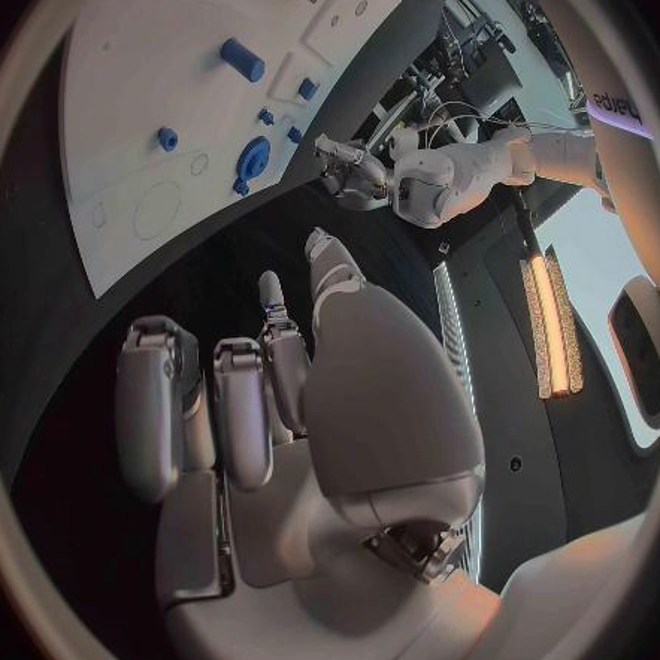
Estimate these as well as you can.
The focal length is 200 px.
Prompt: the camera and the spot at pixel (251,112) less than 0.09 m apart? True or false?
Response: False

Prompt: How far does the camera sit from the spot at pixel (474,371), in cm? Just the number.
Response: 136.4

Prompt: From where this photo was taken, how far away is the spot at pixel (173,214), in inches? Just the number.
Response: 7.2

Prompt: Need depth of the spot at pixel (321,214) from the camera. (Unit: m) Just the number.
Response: 1.290

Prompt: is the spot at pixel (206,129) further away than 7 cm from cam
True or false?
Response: True

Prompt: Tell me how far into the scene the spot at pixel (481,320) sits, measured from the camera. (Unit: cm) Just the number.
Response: 153.0

